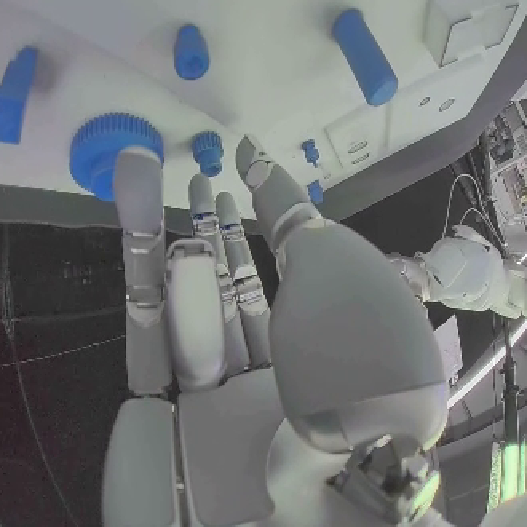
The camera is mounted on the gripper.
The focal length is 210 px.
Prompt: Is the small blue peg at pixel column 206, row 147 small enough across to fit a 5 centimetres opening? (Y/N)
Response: Y.

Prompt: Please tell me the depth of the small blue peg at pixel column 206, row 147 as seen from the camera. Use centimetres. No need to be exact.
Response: It's roughly 13 centimetres from the lens.

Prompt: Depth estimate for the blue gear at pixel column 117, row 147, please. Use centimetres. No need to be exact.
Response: Looks like 9 centimetres.

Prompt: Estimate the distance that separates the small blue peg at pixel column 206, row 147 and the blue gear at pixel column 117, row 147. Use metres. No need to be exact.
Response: ~0.06 metres

